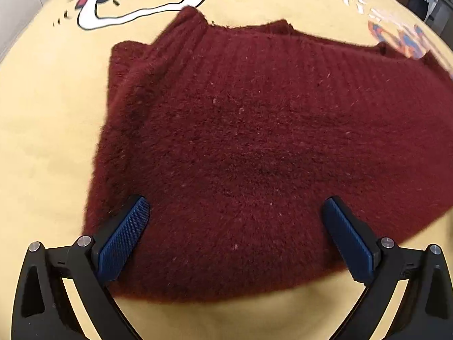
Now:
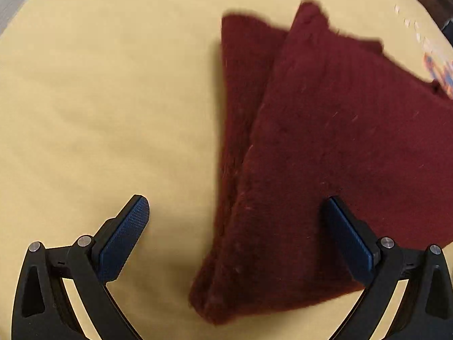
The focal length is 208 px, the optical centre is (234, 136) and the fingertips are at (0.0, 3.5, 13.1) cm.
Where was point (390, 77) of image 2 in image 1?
[302, 51]
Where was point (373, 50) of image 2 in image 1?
[273, 32]
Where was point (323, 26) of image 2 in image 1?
[200, 26]
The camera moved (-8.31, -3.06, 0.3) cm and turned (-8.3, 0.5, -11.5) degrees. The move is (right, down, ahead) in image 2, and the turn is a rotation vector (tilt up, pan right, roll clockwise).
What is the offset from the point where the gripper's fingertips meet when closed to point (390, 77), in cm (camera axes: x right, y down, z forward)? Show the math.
Same point in image 1: (302, 51)
Lens distortion: too large to triangulate
Depth ≈ 14.9 cm
Right of the camera ≈ 14.7 cm
Down from the camera ≈ -5.6 cm
Offset = (right, down, depth) - fingertips = (14.7, -5.6, 14.9) - (0.0, 3.5, 13.1) = (14.7, -9.1, 1.8) cm
Between the fingers? no
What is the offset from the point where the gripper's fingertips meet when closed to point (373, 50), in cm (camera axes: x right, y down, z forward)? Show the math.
Same point in image 1: (273, 32)
Lens distortion: too large to triangulate
Depth ≈ 17.1 cm
Right of the camera ≈ 14.7 cm
Down from the camera ≈ -9.1 cm
Offset = (right, down, depth) - fingertips = (14.7, -9.1, 17.1) - (0.0, 3.5, 13.1) = (14.7, -12.6, 4.0) cm
Between the fingers? no
